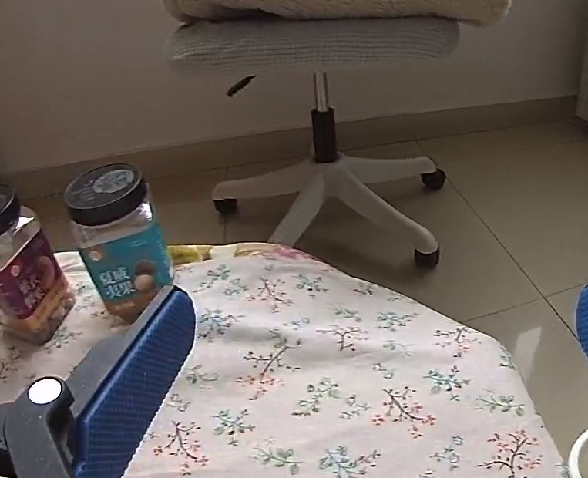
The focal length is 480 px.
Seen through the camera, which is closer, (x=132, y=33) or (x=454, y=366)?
(x=454, y=366)

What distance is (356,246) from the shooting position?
40.94 inches

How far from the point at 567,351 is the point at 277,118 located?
3.294ft

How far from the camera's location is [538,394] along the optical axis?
0.660 m

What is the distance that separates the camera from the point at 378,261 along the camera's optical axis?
0.988 metres

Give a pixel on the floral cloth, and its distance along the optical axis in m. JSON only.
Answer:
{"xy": [334, 419], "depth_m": 0.410}

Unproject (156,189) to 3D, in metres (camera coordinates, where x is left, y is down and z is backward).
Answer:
(0.406, -0.132, -1.349)

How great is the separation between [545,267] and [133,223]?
2.640ft

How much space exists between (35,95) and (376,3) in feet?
3.617

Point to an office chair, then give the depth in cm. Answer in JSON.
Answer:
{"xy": [317, 18], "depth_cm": 64.6}

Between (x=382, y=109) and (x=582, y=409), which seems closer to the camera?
(x=582, y=409)

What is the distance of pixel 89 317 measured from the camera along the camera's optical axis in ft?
1.794

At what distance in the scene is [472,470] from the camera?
0.340 m

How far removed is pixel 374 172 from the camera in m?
1.083

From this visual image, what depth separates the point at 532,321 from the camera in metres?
0.783

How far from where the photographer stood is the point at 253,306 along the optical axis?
0.538 meters

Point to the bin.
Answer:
(585, 450)

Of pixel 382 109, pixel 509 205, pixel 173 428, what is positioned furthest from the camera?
pixel 382 109

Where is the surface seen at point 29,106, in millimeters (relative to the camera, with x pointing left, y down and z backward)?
(822, -352, -1248)

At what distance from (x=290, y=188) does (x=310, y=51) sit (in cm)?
44.7
